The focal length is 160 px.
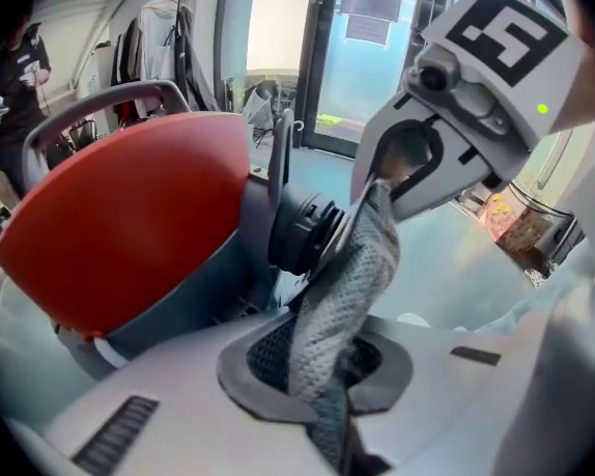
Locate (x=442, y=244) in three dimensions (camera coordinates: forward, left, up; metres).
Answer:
(0.689, -0.826, -0.044)

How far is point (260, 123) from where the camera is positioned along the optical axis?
1.124 meters

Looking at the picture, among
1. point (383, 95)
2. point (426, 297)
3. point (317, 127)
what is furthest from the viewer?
point (317, 127)

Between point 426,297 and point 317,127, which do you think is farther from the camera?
point 317,127

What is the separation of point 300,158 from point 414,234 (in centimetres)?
103.7

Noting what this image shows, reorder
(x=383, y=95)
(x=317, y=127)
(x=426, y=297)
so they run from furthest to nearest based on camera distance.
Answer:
(x=317, y=127) → (x=383, y=95) → (x=426, y=297)

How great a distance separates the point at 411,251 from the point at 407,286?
20.9cm

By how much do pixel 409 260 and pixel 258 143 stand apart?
1.313 meters

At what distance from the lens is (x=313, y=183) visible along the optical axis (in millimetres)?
975

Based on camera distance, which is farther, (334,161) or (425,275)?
(334,161)

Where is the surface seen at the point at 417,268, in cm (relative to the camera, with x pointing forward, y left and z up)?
(58.3, -53.3, -14.1)

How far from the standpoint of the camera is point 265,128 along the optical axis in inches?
46.90

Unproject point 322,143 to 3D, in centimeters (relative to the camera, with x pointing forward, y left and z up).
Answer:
(134.5, -23.6, 91.3)

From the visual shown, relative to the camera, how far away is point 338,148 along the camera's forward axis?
52.10 inches

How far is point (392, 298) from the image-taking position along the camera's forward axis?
0.496m

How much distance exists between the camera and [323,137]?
51.09 inches

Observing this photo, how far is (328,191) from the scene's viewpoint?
0.931 meters

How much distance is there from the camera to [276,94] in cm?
125.5

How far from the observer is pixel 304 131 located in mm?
1317

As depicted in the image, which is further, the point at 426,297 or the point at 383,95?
the point at 383,95

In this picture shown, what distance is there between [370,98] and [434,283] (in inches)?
54.62

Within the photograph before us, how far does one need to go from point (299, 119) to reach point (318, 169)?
605 mm

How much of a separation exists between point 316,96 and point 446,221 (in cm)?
144.6
